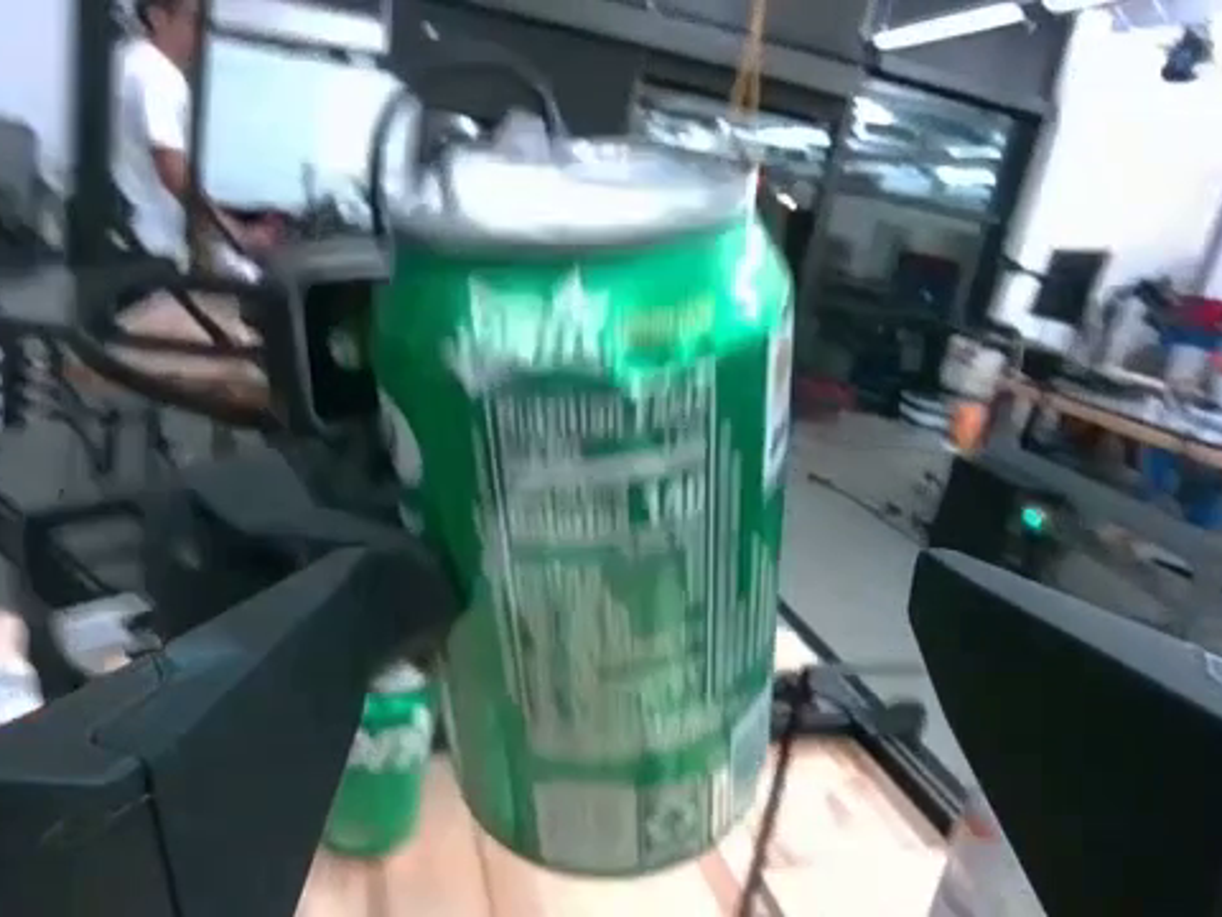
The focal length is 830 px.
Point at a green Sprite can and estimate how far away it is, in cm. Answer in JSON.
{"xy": [584, 309], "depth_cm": 11.2}
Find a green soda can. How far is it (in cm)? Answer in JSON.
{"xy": [370, 829], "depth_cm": 49.3}
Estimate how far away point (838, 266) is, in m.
4.29
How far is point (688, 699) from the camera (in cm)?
13.8
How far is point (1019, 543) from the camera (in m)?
3.17
